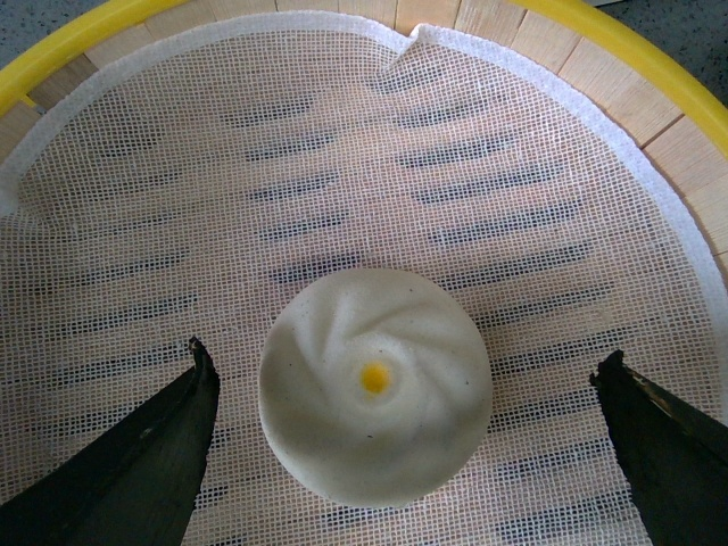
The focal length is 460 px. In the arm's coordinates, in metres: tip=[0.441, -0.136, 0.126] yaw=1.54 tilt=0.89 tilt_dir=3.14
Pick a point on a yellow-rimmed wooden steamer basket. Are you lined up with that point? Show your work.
Yellow-rimmed wooden steamer basket: at (208, 156)
Where the gripper would land, going straight down: (403, 375)
Gap right in the image: about -0.056 m
Gap up in the image: about 0.065 m
Image right, in the arm's axes = (cos(yaw), sin(yaw)) = (cos(1.54), sin(1.54)) = (0.031, 1.000)
Image up, in the arm's axes = (-sin(yaw), cos(yaw)) = (-1.000, 0.031)
Move = gap right * image right + gap up * image up = -0.056 * (0.031, 1.000) + 0.065 * (-1.000, 0.031) = (-0.067, -0.054) m
Goal = tip + move = (0.441, -0.136) + (-0.067, -0.054) = (0.374, -0.190) m
Distance to move = sqrt((-0.067)^2 + (-0.054)^2) = 0.086 m
Lined up (within 0.02 m)? 0.086 >= 0.02, so no
